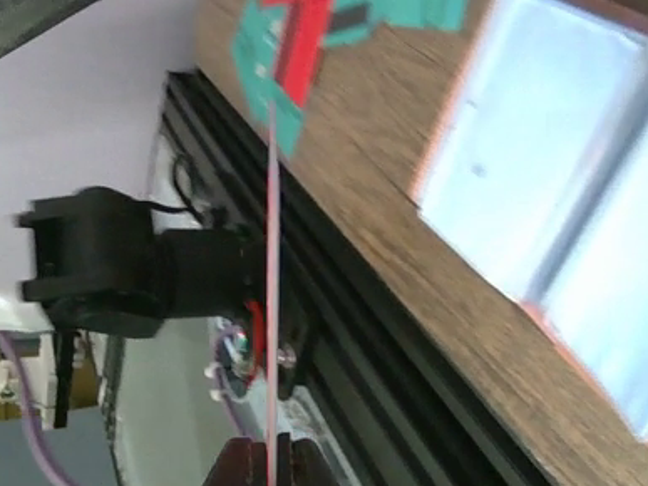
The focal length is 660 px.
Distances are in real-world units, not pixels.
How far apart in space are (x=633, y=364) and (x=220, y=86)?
0.416 meters

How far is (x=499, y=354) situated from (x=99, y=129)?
549 mm

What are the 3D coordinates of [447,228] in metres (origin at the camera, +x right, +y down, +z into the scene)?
(0.049, -0.006, 0.266)

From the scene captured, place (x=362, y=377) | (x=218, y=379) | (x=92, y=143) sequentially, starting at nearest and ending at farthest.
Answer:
(x=362, y=377) < (x=218, y=379) < (x=92, y=143)

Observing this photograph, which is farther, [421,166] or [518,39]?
[421,166]

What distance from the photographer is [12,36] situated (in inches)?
4.77

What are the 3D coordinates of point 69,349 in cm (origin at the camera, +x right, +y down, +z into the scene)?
(-53.2, 22.2, 132.1)

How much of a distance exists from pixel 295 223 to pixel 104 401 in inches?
28.15

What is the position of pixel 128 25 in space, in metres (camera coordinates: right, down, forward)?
(-0.197, -0.218, 0.638)

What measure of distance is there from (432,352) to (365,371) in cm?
5.2

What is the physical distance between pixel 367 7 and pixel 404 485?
9.41 inches

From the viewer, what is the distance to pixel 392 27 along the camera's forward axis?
325 millimetres

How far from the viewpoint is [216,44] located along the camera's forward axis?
54.6cm

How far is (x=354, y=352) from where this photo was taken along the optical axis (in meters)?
0.356

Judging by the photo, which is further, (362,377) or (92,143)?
(92,143)

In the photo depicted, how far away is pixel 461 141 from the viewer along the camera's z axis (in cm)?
25.8

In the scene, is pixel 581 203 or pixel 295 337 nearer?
pixel 581 203

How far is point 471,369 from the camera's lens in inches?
10.96

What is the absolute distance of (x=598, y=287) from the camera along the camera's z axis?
0.216 meters

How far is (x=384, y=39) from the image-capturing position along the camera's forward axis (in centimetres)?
33.1

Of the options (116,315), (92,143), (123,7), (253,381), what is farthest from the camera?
(92,143)

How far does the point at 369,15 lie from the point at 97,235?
0.199 metres

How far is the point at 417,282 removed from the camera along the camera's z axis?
0.309 m
